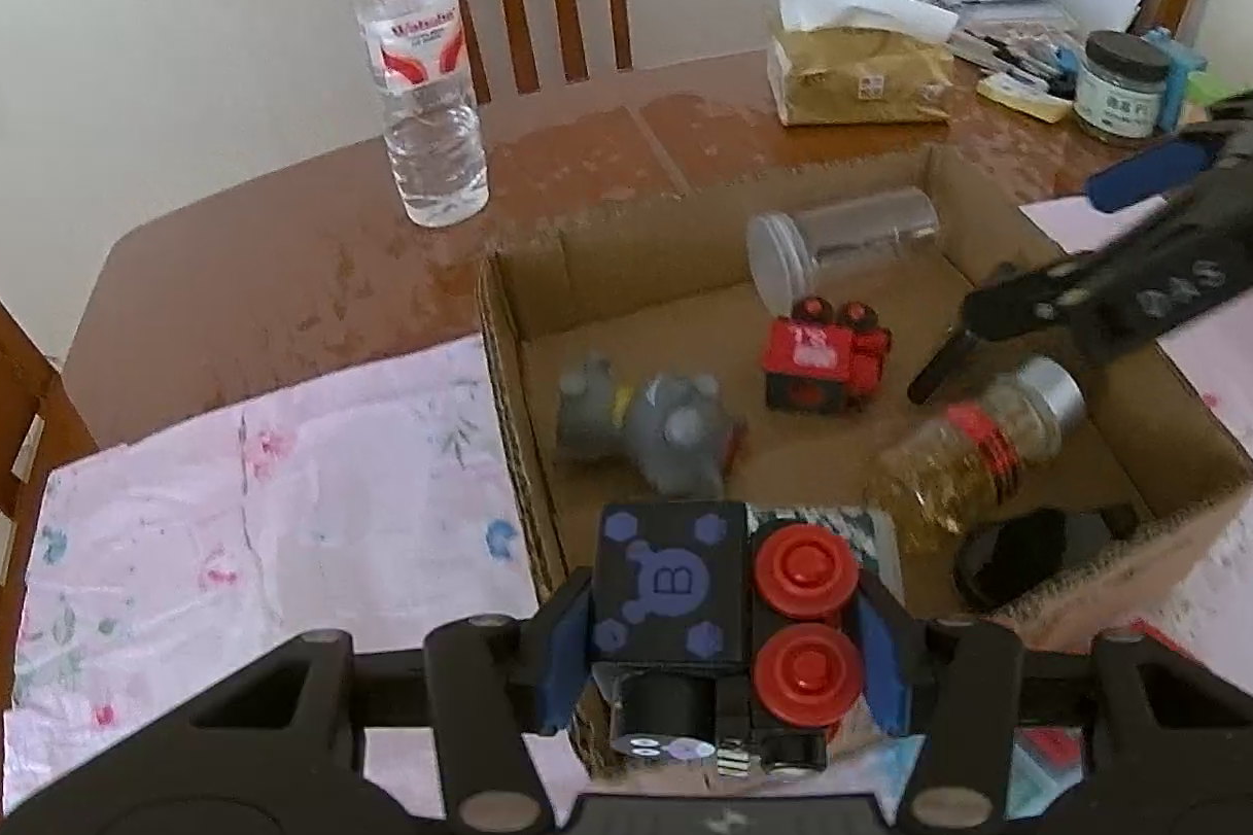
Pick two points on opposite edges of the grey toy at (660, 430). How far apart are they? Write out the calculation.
Real span ≈ 7.0 cm
Edge pixels: (558, 411), (736, 445)
Apparent span = sqrt((736 - 558)^2 + (445 - 411)^2) = 181 px
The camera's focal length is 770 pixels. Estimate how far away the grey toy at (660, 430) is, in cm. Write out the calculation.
Depth = focal length * real span / apparent span = 770 * 7.0 / 181 = 29.8 cm
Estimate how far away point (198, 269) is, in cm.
46.2
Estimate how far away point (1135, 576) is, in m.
0.229
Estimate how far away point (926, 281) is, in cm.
39.8
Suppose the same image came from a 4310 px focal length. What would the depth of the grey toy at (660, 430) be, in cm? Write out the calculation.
Depth = focal length * real span / apparent span = 4310 * 7.0 / 181 = 166.7 cm
